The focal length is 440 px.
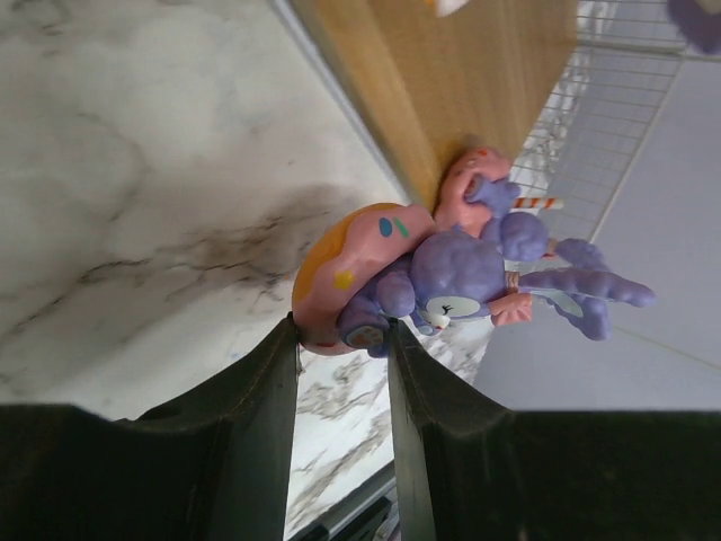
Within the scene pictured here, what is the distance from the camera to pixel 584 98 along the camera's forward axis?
433 mm

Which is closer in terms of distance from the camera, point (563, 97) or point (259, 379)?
point (259, 379)

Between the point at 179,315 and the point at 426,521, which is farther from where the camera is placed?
the point at 179,315

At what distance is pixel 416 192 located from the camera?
22.0 centimetres

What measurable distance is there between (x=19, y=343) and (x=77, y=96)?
6.4 centimetres

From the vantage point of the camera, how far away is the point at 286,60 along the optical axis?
0.144 m

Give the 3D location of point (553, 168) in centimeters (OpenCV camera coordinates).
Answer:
(19.1, -10.8, 44.0)

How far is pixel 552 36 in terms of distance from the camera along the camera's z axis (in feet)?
0.916

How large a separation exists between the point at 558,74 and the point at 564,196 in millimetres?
192

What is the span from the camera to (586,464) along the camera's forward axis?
3.1cm

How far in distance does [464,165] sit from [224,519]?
0.641ft

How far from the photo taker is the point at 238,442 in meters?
0.076

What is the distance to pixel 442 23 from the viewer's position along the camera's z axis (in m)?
0.181

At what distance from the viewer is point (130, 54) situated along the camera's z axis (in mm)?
108

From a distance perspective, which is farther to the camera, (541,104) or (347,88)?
(541,104)

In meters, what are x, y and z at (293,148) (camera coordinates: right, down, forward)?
(-0.026, -0.047, 0.161)
